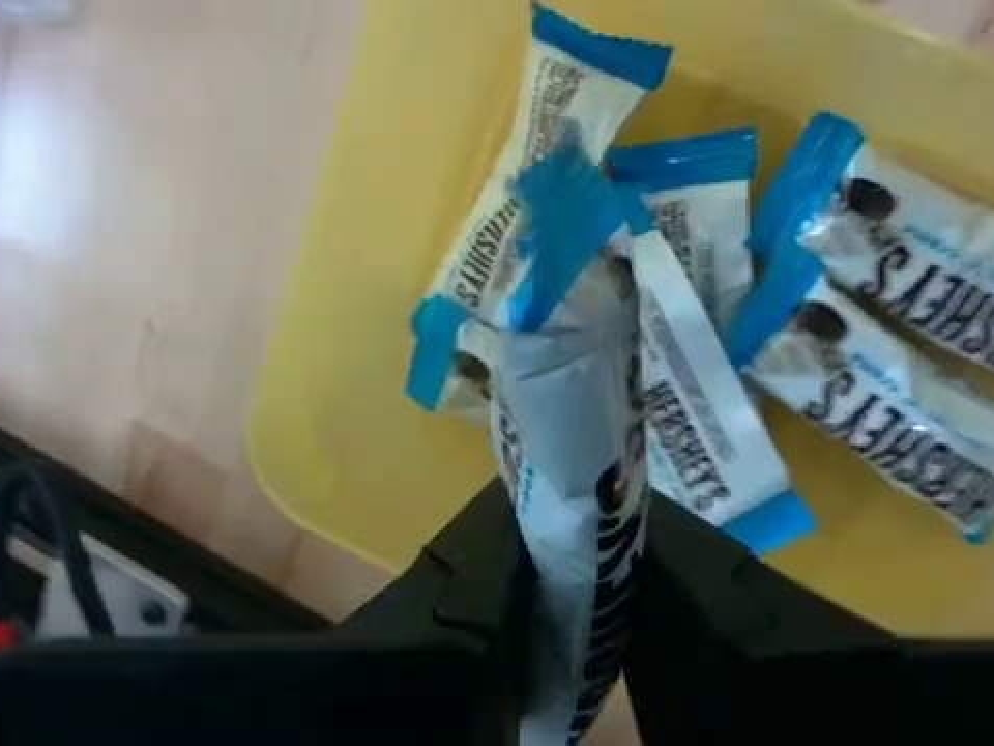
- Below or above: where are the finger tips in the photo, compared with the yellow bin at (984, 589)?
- Above
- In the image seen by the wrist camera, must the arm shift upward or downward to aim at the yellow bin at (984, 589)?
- Down
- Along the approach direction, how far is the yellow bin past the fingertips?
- Roughly 0.048 meters
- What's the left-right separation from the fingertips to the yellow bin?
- 0.115 meters right
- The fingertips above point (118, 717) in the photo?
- Yes
